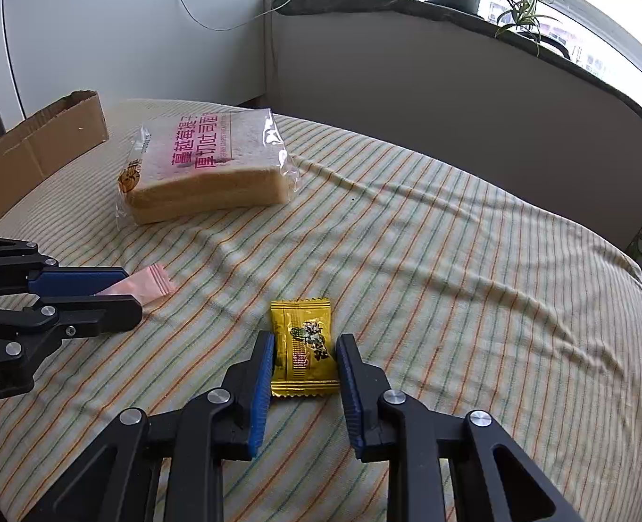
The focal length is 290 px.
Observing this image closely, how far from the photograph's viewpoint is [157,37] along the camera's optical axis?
0.366m

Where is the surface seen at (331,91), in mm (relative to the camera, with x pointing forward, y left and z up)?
(634, -33, 420)

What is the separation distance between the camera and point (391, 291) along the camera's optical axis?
14.6cm

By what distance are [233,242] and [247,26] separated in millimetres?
699

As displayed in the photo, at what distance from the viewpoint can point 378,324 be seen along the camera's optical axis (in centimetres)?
13.3

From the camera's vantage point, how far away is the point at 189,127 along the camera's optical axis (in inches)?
6.93

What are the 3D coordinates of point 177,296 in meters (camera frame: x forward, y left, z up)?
(0.133, 0.072, -0.018)

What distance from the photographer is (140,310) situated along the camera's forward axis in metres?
0.118

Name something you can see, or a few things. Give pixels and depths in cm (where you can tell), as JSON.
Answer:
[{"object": "pink packet", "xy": [144, 283], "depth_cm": 13.2}, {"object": "yellow candy packet", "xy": [303, 347], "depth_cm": 11.4}, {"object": "cardboard box", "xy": [27, 154]}]

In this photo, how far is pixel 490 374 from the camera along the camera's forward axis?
116 millimetres

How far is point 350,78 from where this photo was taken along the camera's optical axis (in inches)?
23.16

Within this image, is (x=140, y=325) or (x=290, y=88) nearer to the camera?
(x=140, y=325)

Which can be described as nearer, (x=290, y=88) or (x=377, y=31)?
(x=377, y=31)

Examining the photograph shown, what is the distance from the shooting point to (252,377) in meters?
0.085

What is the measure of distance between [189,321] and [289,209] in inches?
3.70

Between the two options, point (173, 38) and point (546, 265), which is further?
point (173, 38)

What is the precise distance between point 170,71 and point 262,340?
60.7 cm

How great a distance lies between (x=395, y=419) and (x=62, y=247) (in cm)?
22.5
